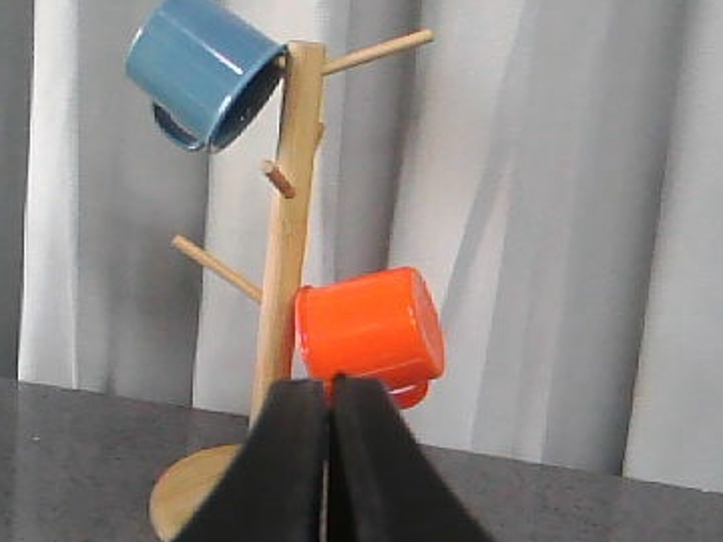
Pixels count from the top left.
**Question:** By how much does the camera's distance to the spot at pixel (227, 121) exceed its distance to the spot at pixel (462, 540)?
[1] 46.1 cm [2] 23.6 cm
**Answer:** 1

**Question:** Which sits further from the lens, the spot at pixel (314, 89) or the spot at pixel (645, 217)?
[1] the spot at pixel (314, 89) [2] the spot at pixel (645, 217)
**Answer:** 2

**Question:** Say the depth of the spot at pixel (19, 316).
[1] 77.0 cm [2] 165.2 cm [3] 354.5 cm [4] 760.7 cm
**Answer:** 1

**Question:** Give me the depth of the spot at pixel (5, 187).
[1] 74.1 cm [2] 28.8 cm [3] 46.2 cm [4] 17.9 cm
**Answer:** 1

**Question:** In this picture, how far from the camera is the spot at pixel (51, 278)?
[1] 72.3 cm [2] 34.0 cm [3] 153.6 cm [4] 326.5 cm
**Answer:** 1

